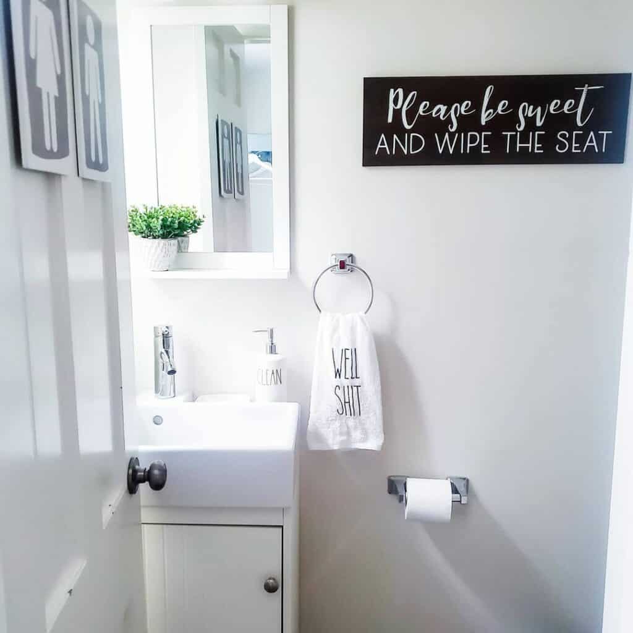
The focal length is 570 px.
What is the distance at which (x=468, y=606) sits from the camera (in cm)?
178

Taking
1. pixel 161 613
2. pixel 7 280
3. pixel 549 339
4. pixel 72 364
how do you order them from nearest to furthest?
pixel 7 280, pixel 72 364, pixel 161 613, pixel 549 339

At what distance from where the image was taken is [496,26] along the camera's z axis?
4.89ft

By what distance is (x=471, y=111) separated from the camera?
152 centimetres

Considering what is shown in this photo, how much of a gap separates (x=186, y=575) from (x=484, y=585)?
3.13 feet

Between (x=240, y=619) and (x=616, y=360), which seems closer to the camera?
(x=240, y=619)

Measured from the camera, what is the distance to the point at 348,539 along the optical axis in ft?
5.75

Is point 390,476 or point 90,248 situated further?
point 390,476

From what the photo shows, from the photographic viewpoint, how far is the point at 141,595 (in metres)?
1.06

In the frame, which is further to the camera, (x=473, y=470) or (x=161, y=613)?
(x=473, y=470)

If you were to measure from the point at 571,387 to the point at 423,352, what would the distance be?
0.44 m

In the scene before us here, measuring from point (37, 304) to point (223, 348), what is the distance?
41.7 inches

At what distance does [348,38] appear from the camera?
1506 mm

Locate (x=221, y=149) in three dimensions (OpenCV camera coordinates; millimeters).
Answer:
(-263, -463, 1577)

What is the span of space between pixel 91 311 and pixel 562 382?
1343 millimetres

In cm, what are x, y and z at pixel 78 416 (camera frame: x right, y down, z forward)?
(-32, 13, 76)

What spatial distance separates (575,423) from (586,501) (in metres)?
0.25

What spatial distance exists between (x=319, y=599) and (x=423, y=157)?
137 centimetres

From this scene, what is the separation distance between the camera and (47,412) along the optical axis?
0.65 metres

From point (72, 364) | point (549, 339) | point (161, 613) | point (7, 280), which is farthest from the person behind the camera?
point (549, 339)

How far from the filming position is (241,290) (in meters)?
1.65

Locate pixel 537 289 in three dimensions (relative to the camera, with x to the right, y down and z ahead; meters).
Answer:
(0.62, -0.08, 1.60)

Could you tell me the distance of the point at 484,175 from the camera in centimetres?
156
